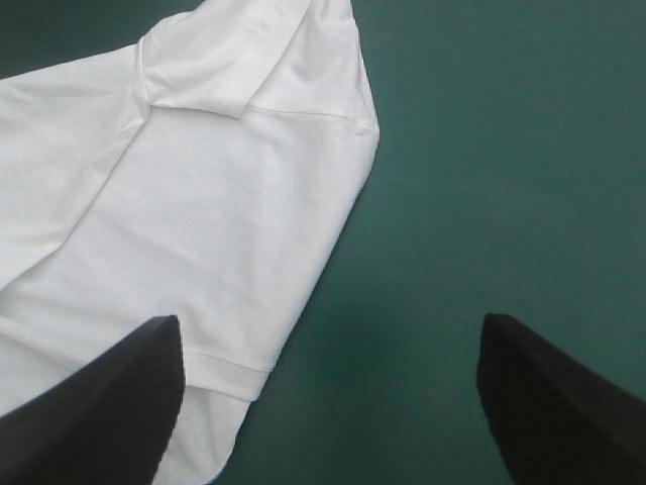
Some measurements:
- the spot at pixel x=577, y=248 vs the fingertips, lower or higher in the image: higher
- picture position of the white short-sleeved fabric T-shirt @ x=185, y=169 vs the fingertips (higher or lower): higher
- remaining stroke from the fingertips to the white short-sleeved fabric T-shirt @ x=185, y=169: 23.6 centimetres
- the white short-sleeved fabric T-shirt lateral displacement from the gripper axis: left by 9.8 centimetres
